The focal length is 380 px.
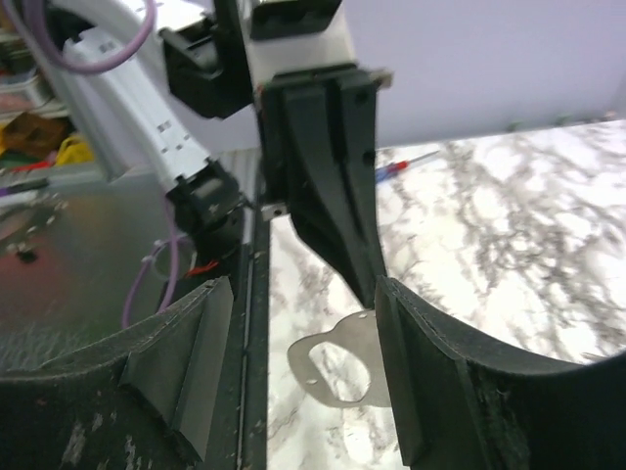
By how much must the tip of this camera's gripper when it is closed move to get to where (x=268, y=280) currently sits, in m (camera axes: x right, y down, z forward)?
(-0.062, 0.041, 0.400)

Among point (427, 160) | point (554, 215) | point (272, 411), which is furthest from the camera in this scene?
point (427, 160)

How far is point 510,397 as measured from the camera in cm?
4.6

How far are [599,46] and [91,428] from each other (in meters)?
0.944

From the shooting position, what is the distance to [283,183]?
249 mm

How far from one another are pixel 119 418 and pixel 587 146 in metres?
0.844

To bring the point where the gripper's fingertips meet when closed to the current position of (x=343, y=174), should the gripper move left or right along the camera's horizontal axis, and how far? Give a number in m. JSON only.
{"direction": "right", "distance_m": 0.021}

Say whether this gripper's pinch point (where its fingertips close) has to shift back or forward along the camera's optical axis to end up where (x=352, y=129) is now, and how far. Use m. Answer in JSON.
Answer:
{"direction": "forward", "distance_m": 0.057}

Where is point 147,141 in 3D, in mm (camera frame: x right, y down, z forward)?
(-205, -117, 462)

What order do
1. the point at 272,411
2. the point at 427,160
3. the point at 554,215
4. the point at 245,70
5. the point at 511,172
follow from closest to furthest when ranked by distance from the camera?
the point at 245,70 → the point at 272,411 → the point at 554,215 → the point at 511,172 → the point at 427,160

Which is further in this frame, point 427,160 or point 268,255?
point 427,160

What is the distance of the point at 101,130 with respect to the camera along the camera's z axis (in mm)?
728

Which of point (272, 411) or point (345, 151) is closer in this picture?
point (345, 151)

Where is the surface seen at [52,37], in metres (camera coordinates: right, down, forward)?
(-0.283, -0.214, 0.406)

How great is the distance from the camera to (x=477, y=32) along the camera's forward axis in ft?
2.218

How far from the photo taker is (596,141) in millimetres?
702

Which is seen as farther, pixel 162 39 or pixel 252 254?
pixel 252 254

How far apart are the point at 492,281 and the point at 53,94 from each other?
2462 millimetres

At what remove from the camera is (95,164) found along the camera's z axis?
0.831 m

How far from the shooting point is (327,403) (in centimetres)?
40.7

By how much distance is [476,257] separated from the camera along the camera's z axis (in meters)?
0.535

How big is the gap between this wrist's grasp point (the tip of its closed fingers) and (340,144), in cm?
9.6

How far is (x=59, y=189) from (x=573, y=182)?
959 mm

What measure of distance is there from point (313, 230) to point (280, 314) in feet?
0.904

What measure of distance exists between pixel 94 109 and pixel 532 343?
794mm

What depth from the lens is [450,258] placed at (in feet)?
1.769

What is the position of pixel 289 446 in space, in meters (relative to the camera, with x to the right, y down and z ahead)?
(-0.027, 0.211, 0.384)
